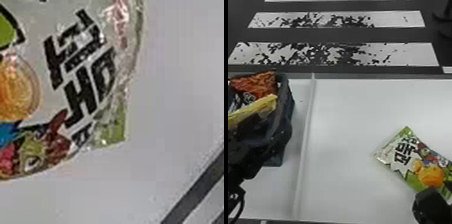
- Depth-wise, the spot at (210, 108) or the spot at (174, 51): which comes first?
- the spot at (174, 51)
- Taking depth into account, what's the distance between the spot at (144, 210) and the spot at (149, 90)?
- 21.4 cm
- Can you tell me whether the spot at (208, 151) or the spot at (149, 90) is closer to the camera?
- the spot at (149, 90)
